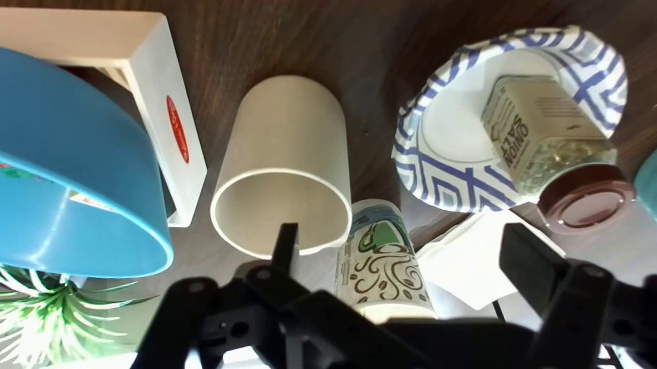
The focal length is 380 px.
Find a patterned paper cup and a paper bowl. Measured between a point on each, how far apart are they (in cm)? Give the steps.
Patterned paper cup: at (385, 262), depth ~ 28.8 cm
Paper bowl: at (456, 139), depth ~ 29.6 cm
Offset in the image plane ~ 11.1 cm
Depth offset = 29.6 - 28.8 = 0.8 cm
Distance = sqrt(offset in the image plane**2 + depth offset**2) = sqrt(11.1**2 + 0.8**2) = 11.1 cm
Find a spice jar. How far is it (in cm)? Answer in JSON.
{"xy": [549, 134], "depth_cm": 21.2}
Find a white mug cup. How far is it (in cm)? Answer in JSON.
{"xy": [290, 130], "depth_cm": 21.2}
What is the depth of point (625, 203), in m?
0.20
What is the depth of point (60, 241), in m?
0.26
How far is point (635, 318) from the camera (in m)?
0.11
